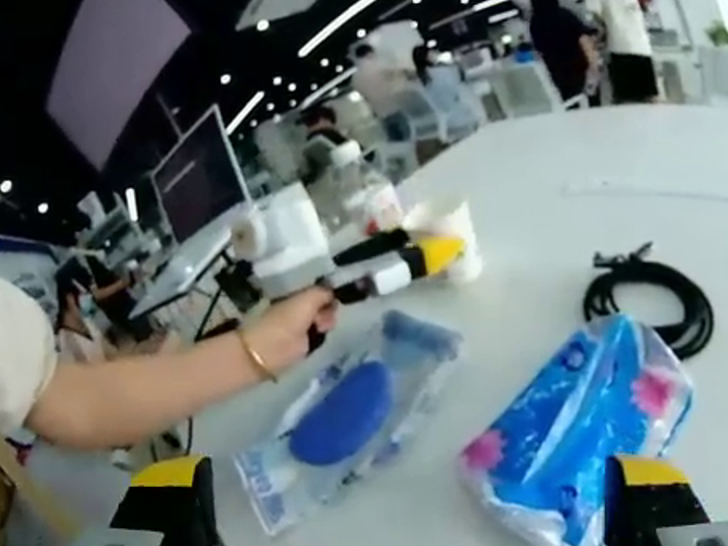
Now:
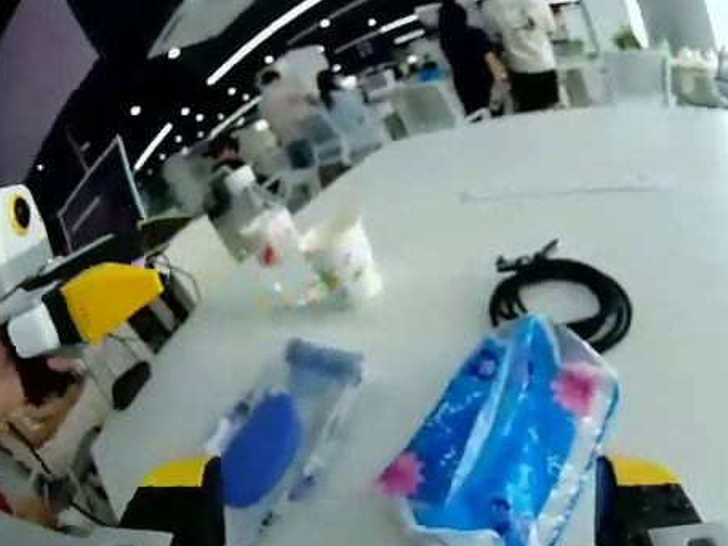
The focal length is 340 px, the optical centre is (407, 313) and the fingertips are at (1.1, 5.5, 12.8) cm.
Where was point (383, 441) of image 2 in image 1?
[471, 417]
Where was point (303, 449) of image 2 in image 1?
[392, 416]
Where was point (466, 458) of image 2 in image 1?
[547, 443]
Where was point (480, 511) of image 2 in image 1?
[551, 494]
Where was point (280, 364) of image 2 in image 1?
[378, 333]
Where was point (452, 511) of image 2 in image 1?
[526, 490]
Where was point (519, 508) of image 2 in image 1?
[585, 497]
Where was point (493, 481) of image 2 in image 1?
[567, 468]
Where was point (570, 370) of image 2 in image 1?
[650, 373]
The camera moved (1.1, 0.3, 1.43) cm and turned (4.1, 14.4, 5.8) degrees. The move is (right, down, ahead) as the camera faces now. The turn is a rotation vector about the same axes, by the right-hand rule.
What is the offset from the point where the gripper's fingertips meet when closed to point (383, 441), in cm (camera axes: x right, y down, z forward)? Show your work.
Match in image 1: (471, 417)
Lens distortion: too large to triangulate
Depth ≈ 21.1 cm
Right of the camera ≈ -1.6 cm
Down from the camera ≈ 8.3 cm
Offset = (right, down, depth) − fingertips = (-1.6, 8.3, 21.1) − (1.1, 5.5, 12.8) = (-2.7, 2.8, 8.3) cm
If I closed now, would that point be between the fingertips? no
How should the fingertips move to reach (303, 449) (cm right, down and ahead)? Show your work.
Match in image 1: (392, 416)
Lens distortion: too large to triangulate
Depth ≈ 21.3 cm
Right of the camera ≈ -7.1 cm
Down from the camera ≈ 9.3 cm
Offset = (right, down, depth) − fingertips = (-7.1, 9.3, 21.3) − (1.1, 5.5, 12.8) = (-8.2, 3.8, 8.5) cm
If I closed now, would that point be between the fingertips? no
